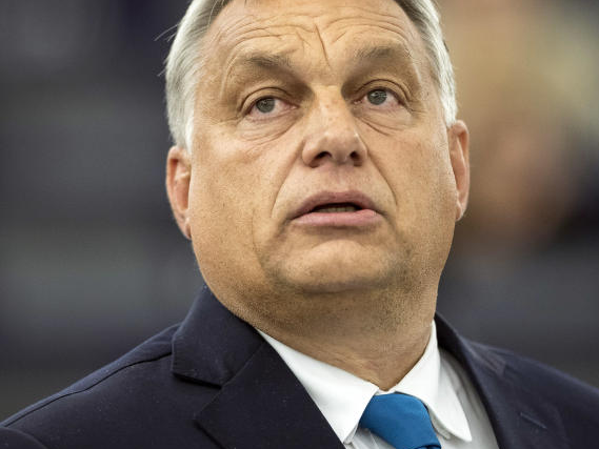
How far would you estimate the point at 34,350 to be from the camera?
10.2 m

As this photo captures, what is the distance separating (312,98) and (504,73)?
7.70m

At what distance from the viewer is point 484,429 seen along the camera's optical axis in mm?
4233

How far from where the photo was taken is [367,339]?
13.0 feet

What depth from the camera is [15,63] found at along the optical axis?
11.7m

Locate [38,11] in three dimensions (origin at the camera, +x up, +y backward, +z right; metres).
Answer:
(1.04, -11.93, -1.27)

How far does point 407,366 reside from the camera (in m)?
4.14

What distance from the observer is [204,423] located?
12.0ft

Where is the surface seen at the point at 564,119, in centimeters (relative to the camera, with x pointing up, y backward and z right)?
(51, -1178, 128)

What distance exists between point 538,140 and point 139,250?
1.99 meters

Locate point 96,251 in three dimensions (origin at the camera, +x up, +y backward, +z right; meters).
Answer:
(-0.12, -10.98, -0.91)

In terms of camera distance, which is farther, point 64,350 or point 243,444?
point 64,350

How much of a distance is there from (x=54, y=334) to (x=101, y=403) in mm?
6595

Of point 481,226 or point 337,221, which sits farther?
point 481,226

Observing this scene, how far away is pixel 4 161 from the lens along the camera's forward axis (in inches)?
441

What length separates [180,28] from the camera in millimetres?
4369

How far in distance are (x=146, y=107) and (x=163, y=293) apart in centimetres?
141

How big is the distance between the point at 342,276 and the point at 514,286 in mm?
6926

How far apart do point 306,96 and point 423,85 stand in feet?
1.11

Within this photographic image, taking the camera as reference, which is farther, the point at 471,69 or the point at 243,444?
the point at 471,69

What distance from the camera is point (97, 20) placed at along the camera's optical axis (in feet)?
39.1
